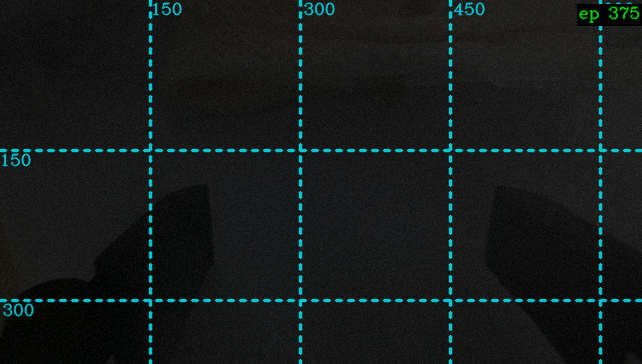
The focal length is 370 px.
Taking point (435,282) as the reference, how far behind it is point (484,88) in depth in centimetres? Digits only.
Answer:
4.5
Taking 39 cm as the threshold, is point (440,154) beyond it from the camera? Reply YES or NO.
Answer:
NO
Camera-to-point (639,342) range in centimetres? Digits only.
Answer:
6.4
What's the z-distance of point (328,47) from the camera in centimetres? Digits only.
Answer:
14.3
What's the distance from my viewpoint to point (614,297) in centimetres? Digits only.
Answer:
6.4
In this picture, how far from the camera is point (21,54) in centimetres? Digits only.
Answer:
21.4
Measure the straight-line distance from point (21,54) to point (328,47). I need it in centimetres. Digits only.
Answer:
19.6
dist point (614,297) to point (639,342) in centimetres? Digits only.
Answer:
0.9
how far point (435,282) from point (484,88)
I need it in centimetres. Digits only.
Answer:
10.0
